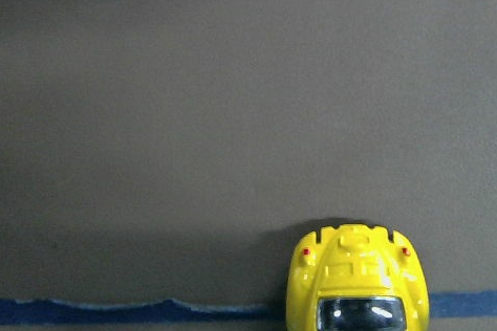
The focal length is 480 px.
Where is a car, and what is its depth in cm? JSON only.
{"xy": [357, 292], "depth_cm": 14.6}
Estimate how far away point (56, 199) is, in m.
0.181
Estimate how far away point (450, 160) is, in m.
0.176
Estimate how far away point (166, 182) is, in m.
0.179
